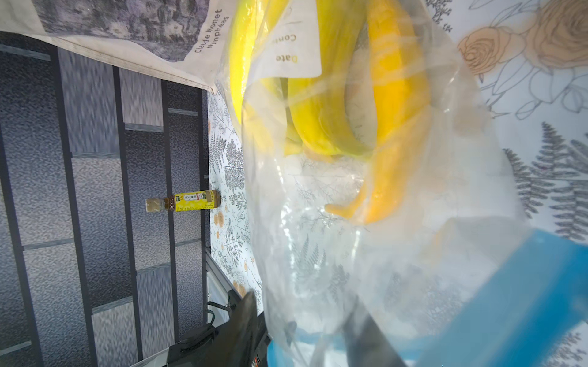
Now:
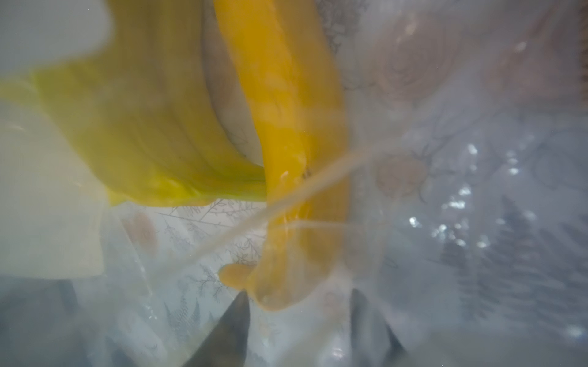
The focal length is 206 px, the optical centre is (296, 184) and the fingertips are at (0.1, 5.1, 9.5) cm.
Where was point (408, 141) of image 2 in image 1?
[475, 99]
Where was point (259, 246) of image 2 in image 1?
[359, 187]
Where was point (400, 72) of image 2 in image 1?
[471, 60]
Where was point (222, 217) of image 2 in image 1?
[339, 170]
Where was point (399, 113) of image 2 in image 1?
[469, 84]
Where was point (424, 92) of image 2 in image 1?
[486, 69]
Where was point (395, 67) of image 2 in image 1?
[467, 58]
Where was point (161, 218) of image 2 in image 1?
[293, 178]
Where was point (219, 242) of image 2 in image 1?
[333, 188]
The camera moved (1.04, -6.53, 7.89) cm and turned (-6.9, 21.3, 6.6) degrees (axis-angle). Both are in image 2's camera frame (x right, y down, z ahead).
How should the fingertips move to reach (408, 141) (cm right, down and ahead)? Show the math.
Same point in image 1: (475, 99)
Lens distortion: small, but non-square pixels can throw off triangulation
Depth by eye ≈ 8.2 cm
Right of the camera = (x - centre x) * depth / focal length = (408 - 296) * 8.2 / 206 = 4.5 cm
Down from the camera = (y - centre y) * depth / focal length = (141 - 184) * 8.2 / 206 = -1.7 cm
From the fingertips = (right, down, depth) - fingertips = (4.5, -1.7, 8.2) - (0.1, 5.1, 9.5) = (4.4, -6.8, -1.3) cm
Between the fingers? no
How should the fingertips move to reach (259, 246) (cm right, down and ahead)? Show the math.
Same point in image 1: (359, 187)
Lens distortion: small
Without the rotation = (359, 187) rotated by (6.9, -21.3, -6.6) degrees = (279, 160)
Shift in y = 160 - 246 = -86 px
Pixels from centre = 160 - 184 = -24 px
Depth = (focal length * move down - pixels from centre * move ahead) / shift = (206 * (-6.53) - (-24) * 7.89) / (-86) = (-1345.18 - (-189.36)) / (-86) = -1155.82 / (-86) = 13.4 cm
Right of the camera ≈ -2.4 cm
Down from the camera ≈ 3.8 cm
From the fingertips = (right, down, depth) - fingertips = (-2.4, 3.8, 13.4) - (0.1, 5.1, 9.5) = (-2.5, -1.3, 3.9) cm
Between the fingers? no
